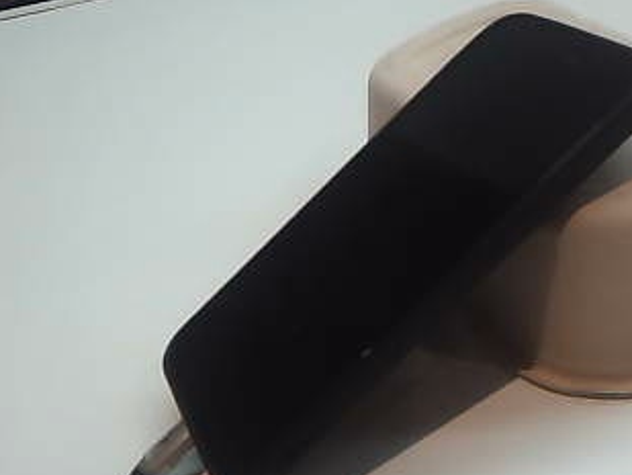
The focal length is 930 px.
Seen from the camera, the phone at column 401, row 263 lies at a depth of 255 millimetres.
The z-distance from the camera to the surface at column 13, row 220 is 447 millimetres.
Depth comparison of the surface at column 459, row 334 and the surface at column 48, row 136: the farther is the surface at column 48, row 136.
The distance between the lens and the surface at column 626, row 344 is 257 millimetres.
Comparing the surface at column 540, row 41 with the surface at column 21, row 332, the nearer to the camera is the surface at column 540, row 41.
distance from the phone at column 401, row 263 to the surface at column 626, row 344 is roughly 67 millimetres
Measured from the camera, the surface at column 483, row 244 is 244 millimetres away.
